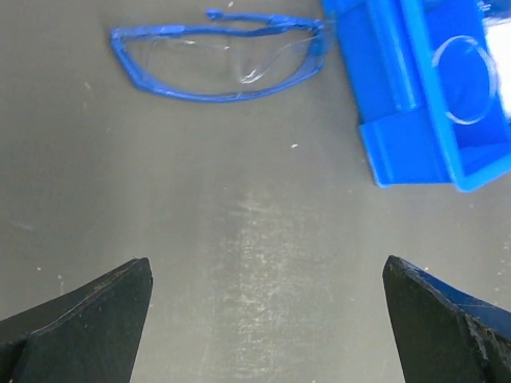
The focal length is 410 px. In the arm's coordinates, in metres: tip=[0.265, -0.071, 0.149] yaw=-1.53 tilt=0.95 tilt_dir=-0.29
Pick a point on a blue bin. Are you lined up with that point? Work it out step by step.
Blue bin: pixel (390, 38)
Going straight down, the gripper lands at: (183, 246)
Gap right in the image ≈ 0.112 m
Gap up in the image ≈ 0.131 m
Image right, in the arm's axes = (cos(yaw), sin(yaw)) = (cos(-1.53), sin(-1.53)) = (0.041, -0.999)
Image up, in the arm's axes = (-sin(yaw), cos(yaw)) = (0.999, 0.041)
Move = gap right * image right + gap up * image up = 0.112 * (0.041, -0.999) + 0.131 * (0.999, 0.041) = (0.135, -0.107) m
Target = tip + move = (0.265, -0.071) + (0.135, -0.107) = (0.400, -0.178) m
Length of the move = sqrt(0.135^2 + (-0.107)^2) = 0.172 m
Lined up (within 0.02 m)? 0.172 >= 0.02, so no
